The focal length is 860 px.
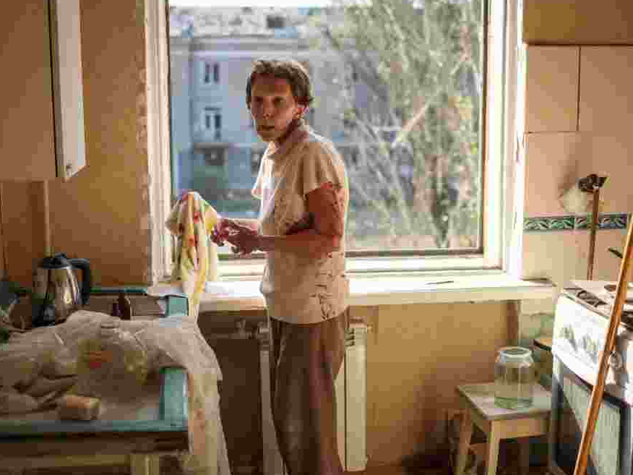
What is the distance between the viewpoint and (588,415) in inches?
89.9

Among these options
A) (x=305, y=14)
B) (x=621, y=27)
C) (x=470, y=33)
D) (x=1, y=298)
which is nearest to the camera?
(x=1, y=298)

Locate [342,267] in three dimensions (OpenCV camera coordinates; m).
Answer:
(0.08, 0.09, 2.53)

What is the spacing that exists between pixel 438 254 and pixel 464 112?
7.39ft

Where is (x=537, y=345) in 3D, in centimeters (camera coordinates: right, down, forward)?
(79, 38, 302)

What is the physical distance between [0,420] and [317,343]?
1024 millimetres

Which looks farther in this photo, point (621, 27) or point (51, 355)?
point (621, 27)

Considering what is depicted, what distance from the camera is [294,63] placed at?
245 centimetres

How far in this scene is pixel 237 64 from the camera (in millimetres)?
9607

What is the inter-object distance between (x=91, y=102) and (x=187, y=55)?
6.75 metres

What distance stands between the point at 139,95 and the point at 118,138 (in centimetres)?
15

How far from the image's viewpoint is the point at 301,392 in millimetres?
2532

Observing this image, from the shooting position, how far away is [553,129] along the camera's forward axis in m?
2.95

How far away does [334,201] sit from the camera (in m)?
2.39

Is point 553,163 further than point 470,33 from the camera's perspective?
No

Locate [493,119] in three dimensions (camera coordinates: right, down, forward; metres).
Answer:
(0.65, -0.43, 3.13)

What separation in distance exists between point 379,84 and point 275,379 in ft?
13.0

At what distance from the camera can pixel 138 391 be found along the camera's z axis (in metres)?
1.84

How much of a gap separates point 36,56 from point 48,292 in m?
0.71

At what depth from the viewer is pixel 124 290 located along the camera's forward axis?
2.69 m

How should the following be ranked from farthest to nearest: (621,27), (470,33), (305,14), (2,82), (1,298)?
1. (305,14)
2. (470,33)
3. (621,27)
4. (1,298)
5. (2,82)

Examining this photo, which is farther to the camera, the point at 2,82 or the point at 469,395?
the point at 469,395

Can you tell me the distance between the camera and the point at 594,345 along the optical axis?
2377mm
